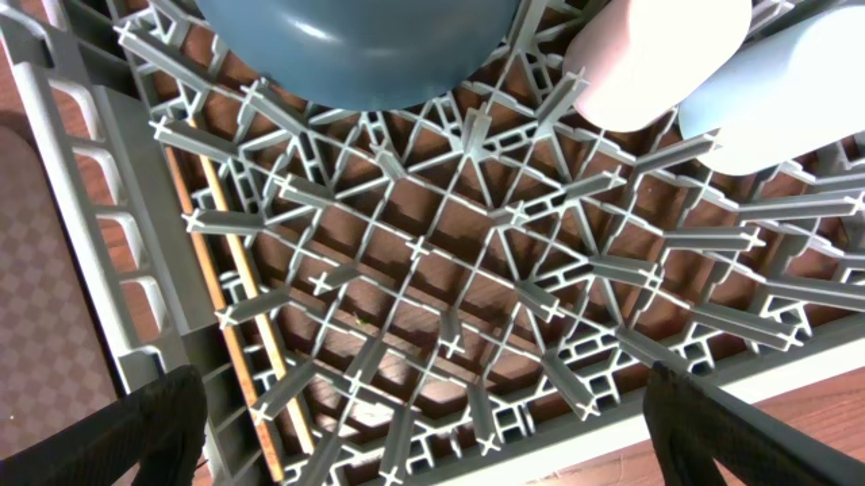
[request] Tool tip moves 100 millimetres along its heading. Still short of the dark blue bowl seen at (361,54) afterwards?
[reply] Yes.
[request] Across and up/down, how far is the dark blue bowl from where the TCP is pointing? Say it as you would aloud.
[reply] Left: thirty-five millimetres / up: sixty-five millimetres.
